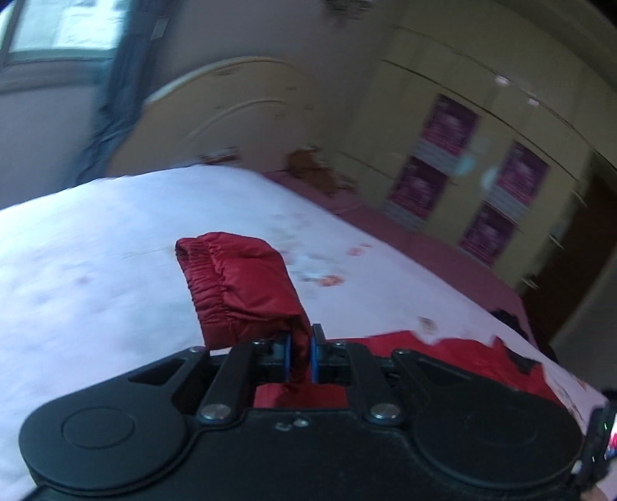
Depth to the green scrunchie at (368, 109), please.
Green scrunchie not visible
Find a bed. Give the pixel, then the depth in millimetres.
(77, 270), 242 mm
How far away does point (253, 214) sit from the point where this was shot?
About 528 mm
